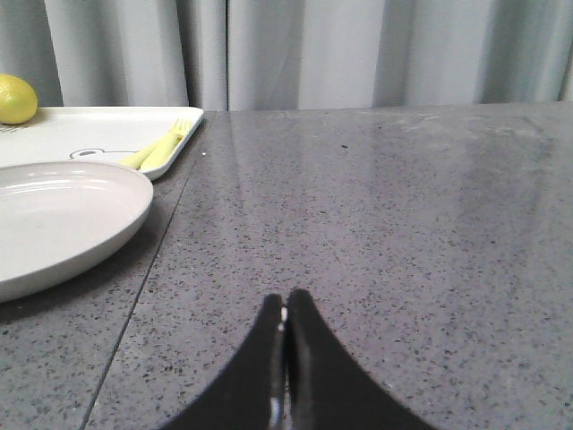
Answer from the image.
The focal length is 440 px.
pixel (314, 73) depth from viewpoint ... 0.696 m
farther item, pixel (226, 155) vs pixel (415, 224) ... pixel (226, 155)
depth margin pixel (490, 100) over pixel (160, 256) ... 0.425 m
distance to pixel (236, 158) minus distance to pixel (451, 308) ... 0.238 m
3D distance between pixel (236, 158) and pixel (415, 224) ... 0.224 m
